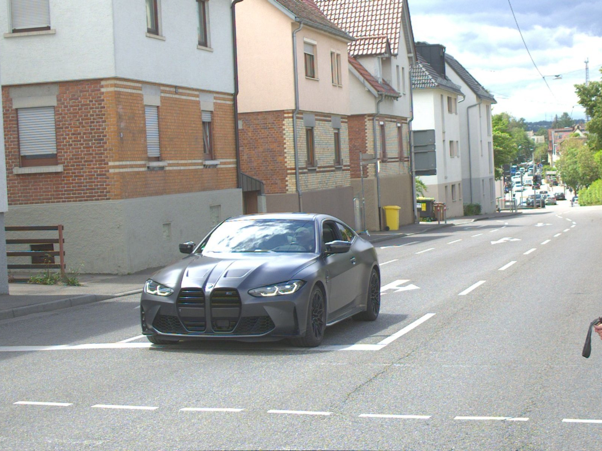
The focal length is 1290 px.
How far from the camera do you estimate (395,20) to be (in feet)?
199

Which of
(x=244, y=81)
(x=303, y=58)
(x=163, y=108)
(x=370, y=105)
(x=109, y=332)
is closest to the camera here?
(x=109, y=332)

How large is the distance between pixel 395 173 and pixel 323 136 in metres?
12.8

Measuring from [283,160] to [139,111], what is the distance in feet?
47.7

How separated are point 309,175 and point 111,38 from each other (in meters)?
15.7

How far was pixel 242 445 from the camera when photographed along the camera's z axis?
825cm

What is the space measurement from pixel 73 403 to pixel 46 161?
63.9 ft

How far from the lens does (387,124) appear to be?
55.9 metres

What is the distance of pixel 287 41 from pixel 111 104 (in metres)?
15.3

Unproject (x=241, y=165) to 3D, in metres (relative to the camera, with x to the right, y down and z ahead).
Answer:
(-1.66, -1.68, 36.13)

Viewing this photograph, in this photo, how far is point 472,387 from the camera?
428 inches

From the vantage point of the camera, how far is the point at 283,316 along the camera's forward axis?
13068 mm

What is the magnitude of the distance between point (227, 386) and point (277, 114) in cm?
3255

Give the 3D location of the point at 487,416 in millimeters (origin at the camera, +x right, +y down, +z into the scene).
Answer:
(1328, 1353, 9206)

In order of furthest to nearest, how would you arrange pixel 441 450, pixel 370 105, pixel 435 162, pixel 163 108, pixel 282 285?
pixel 435 162 > pixel 370 105 > pixel 163 108 > pixel 282 285 > pixel 441 450

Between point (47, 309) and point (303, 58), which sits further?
point (303, 58)

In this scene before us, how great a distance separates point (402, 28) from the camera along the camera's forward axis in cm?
6019

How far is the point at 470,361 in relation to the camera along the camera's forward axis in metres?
12.4

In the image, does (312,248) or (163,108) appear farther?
(163,108)

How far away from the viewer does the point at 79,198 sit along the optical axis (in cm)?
2869

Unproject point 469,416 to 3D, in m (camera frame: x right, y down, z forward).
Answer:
(1.20, 1.35, 9.22)

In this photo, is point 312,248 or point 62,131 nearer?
point 312,248

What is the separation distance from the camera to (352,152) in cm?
4974
